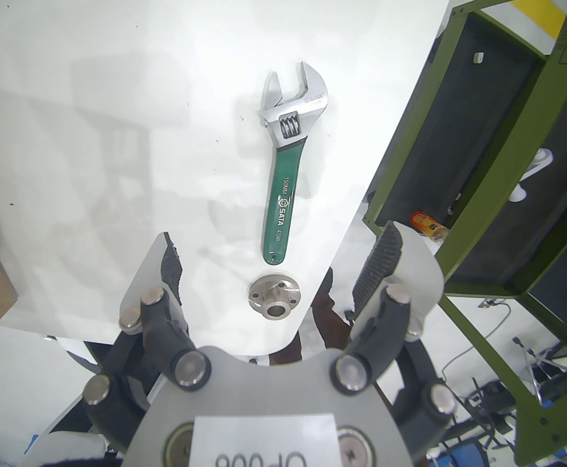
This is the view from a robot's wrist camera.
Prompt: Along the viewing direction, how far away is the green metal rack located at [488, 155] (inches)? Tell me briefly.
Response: Looks like 26.9 inches.

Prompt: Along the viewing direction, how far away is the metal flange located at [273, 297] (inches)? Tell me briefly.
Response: Looks like 8.1 inches.

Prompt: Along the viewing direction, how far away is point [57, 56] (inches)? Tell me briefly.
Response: Looks like 4.4 inches.

